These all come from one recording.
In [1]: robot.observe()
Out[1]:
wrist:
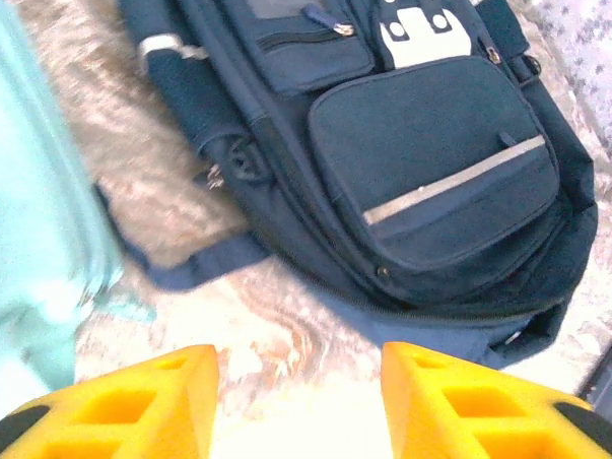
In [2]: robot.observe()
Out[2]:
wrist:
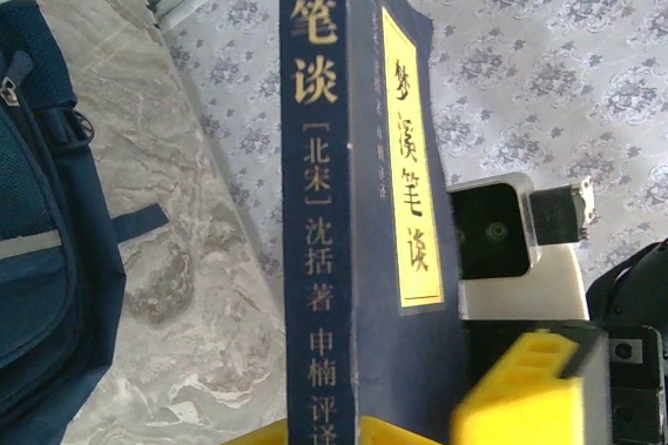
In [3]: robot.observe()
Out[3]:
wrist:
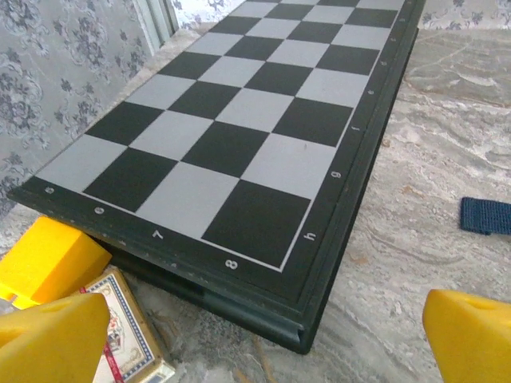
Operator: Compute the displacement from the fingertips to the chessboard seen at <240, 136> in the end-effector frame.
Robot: 14 mm to the left, 20 mm up and 117 mm forward
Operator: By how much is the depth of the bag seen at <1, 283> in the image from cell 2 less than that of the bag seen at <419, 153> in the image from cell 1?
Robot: 72 mm
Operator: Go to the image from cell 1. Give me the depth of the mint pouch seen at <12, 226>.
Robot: ~178 mm
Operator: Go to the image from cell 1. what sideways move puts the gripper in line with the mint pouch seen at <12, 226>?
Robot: 128 mm to the left
